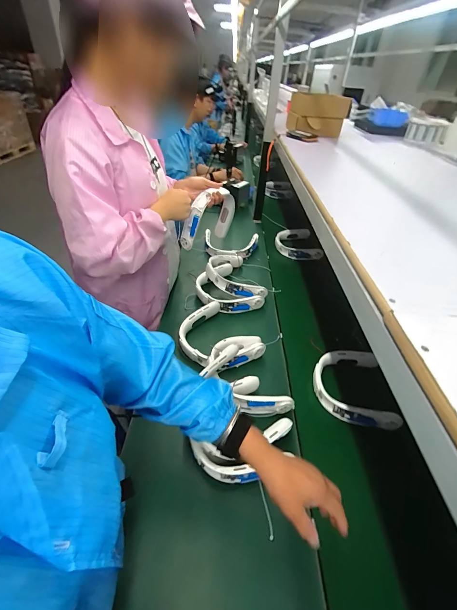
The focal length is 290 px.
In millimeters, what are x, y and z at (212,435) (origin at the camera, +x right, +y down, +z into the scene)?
(-23, 183, 418)

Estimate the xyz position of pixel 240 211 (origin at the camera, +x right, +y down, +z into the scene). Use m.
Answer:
(0.077, -0.566, 1.731)

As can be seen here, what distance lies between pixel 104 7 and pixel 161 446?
0.89 m

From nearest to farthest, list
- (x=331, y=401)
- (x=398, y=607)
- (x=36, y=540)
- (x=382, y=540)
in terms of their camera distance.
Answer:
(x=36, y=540) < (x=398, y=607) < (x=382, y=540) < (x=331, y=401)

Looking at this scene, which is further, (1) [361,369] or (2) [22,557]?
(1) [361,369]

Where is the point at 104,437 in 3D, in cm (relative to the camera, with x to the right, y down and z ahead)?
(-12.6, 13.4, 30.2)

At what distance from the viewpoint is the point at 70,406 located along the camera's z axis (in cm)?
26.3

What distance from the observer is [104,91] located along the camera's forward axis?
69.9 cm

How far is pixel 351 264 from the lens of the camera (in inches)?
17.83

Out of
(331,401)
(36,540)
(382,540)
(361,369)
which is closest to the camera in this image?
(36,540)

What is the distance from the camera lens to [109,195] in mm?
642

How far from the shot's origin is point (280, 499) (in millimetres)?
391

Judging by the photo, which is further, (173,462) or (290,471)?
(173,462)

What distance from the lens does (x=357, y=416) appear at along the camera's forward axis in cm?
71.8

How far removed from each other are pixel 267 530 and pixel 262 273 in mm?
873

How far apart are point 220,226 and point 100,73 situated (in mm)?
548

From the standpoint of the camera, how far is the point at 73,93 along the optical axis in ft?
1.99

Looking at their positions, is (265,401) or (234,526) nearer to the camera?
(234,526)

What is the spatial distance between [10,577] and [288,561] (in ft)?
1.54

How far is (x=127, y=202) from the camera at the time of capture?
71.2 centimetres

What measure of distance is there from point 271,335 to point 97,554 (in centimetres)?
75.5

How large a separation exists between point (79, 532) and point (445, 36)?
236.9cm

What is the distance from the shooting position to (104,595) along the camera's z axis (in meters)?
0.31
